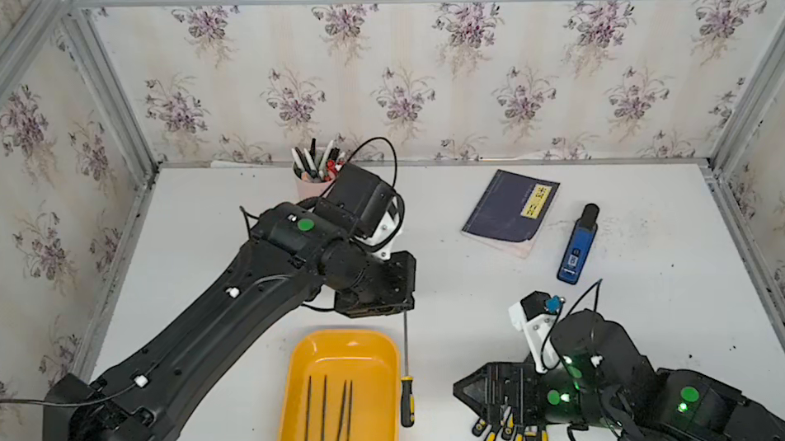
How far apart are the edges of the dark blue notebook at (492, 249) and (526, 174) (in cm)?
19.2
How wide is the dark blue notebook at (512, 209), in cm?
13.1
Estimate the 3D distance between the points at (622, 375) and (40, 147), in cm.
89.8
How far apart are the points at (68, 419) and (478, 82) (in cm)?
89.2
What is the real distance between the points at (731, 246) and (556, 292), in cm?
35.4
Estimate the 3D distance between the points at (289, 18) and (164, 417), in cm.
77.0
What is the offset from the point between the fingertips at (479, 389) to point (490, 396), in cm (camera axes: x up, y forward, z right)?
2.1, -9.9, 0.1
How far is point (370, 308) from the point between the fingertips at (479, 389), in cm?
17.5
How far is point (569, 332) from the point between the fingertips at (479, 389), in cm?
19.9
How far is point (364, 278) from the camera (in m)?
0.656
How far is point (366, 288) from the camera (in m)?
0.669
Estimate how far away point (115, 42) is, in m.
1.046
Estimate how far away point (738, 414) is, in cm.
52.3
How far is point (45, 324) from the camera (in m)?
0.944
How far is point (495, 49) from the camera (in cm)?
108.5
